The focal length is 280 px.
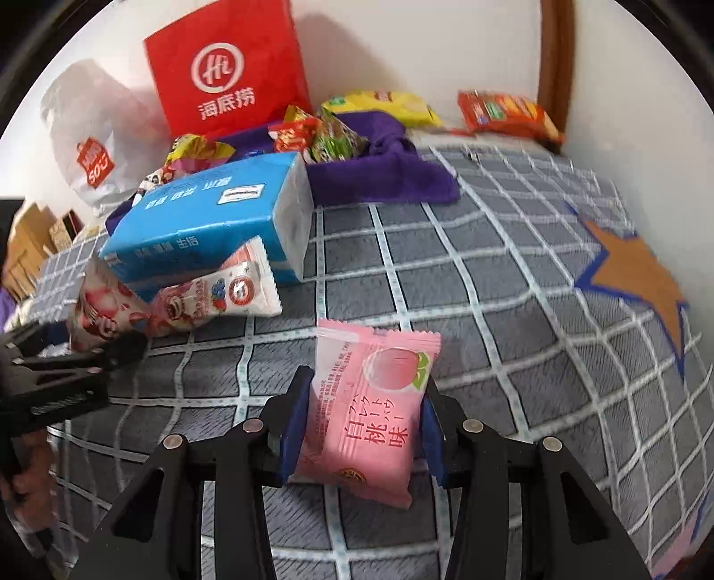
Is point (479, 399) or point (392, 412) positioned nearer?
point (392, 412)

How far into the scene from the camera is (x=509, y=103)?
0.333 meters

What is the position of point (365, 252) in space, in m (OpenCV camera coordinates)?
(0.002, -0.033, 0.177)

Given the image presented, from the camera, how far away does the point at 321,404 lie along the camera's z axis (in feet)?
0.311

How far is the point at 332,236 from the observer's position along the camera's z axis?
0.190 metres

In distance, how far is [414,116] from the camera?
0.326 meters

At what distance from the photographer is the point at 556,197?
21.3 cm

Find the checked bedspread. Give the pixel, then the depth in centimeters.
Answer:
[491,277], 15.4 centimeters

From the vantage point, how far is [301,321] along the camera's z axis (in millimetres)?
147

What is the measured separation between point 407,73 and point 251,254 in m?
0.465

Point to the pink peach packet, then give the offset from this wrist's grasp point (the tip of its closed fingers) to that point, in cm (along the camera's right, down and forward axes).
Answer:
(371, 411), offset (0.2, 0.1, -3.9)

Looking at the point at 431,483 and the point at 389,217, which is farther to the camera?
the point at 389,217

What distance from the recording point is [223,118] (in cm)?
30.4

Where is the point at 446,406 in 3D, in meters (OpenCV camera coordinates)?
(0.029, 0.035, 0.086)

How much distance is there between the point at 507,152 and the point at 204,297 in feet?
1.149

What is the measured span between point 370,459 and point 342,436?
0.013 m

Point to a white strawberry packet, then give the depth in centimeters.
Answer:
(219, 295), 12.9 centimeters

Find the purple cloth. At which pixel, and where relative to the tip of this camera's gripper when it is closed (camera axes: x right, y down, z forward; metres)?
[384, 179], offset (0.016, -0.132, 0.068)

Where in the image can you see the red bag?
[228, 67]

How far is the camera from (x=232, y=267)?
13.0 cm

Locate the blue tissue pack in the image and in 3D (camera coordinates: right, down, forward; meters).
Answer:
(210, 219), at (-0.080, -0.045, 0.125)

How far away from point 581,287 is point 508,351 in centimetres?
8.3
